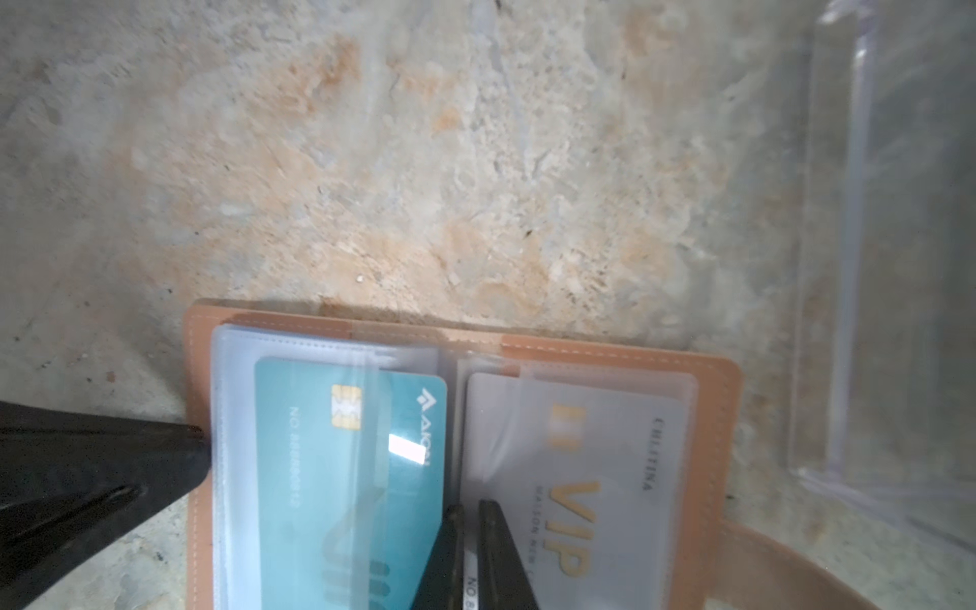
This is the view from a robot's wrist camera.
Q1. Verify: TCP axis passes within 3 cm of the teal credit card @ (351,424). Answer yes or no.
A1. No.

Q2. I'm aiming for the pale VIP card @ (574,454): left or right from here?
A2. Right.

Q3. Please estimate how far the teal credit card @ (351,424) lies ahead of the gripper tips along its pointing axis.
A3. 18 mm.

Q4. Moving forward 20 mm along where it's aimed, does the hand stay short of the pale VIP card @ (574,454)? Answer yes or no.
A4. No.

